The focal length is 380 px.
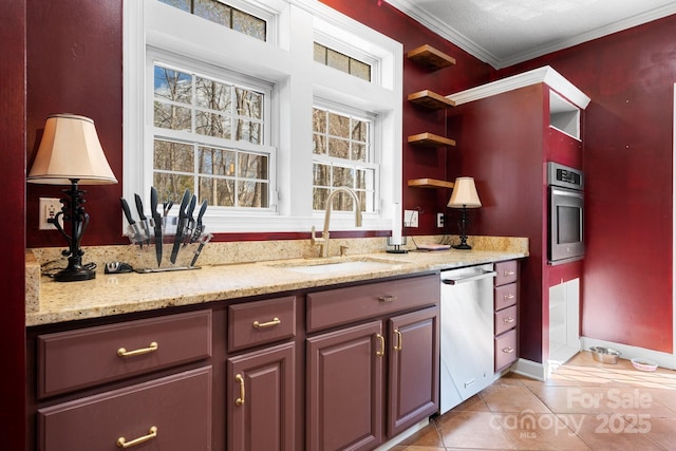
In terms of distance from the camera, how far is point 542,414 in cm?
222

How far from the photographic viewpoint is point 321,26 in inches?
96.1

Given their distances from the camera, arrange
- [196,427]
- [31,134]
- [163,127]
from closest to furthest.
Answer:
[196,427]
[31,134]
[163,127]

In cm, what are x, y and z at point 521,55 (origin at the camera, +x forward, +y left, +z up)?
(368, -177, 164)

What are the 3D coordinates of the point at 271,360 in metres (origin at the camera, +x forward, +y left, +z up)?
(1.34, 0.23, -0.48)

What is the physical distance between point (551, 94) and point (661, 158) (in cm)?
103

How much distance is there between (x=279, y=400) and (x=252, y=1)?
6.68 ft

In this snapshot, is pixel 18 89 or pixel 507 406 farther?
pixel 507 406

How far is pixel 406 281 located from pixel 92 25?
1.76 m

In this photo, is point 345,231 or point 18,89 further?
point 345,231

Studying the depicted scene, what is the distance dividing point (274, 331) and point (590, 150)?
129 inches

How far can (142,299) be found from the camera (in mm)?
1051

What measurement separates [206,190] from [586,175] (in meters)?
3.16

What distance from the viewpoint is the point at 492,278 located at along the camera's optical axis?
8.09 ft

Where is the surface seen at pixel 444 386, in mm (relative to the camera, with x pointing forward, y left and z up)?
(2107, -587, -888)

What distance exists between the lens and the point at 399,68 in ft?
9.43

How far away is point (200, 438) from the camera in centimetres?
117

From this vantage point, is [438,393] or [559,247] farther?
[559,247]

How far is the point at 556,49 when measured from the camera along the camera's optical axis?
3.49 meters

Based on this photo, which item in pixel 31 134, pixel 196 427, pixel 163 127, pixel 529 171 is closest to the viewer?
pixel 196 427

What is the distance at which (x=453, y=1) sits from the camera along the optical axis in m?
2.86

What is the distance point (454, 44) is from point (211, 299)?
323 centimetres

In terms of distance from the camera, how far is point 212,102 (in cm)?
210
